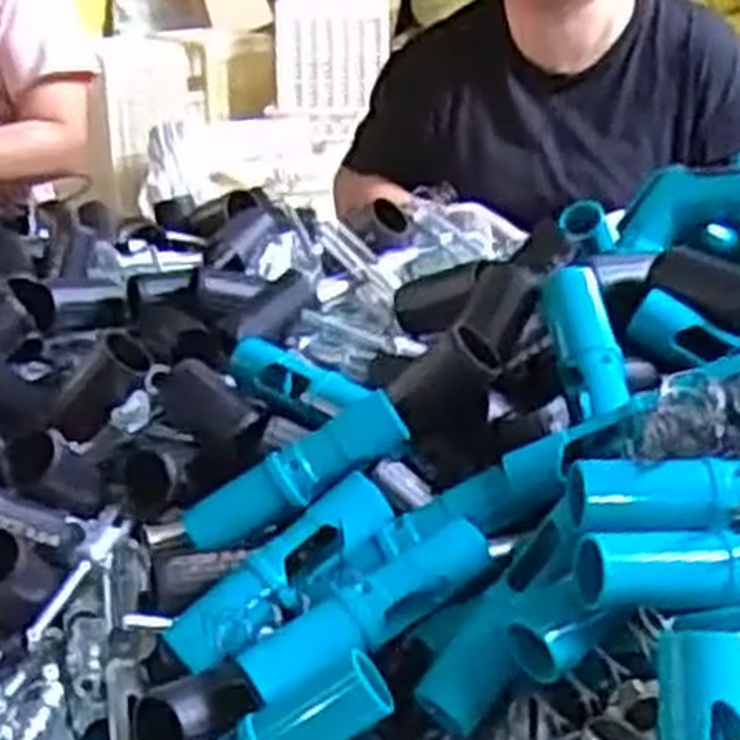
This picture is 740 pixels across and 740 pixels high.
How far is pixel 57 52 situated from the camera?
67.58 inches

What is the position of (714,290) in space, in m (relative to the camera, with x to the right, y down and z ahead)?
(0.180, -0.041, 0.658)

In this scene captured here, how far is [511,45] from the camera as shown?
1.55 meters

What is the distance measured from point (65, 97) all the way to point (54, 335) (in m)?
1.05

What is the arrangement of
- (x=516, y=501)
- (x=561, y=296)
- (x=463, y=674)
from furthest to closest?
(x=561, y=296) > (x=516, y=501) > (x=463, y=674)

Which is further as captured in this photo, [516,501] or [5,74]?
[5,74]

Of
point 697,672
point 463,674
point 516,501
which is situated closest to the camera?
point 697,672

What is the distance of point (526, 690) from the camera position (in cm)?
49.3

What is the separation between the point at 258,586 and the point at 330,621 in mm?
46

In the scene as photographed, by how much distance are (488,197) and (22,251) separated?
32.92 inches

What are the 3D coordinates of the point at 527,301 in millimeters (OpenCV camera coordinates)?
(84, -36, 660)

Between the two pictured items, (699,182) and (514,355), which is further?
(699,182)

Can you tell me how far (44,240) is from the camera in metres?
0.84

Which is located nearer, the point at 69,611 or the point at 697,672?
the point at 697,672

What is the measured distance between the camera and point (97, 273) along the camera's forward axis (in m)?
0.86

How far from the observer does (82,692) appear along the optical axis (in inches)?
21.73

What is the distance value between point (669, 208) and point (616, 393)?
229mm

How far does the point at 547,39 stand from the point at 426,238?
2.517 feet

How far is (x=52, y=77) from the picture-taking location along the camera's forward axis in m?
1.72

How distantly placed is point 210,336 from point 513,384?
192mm

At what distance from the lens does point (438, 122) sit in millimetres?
1637

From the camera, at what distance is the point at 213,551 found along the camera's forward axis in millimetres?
587

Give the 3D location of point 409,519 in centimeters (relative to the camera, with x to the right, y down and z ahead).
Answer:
(1.9, 7.1, 57.7)
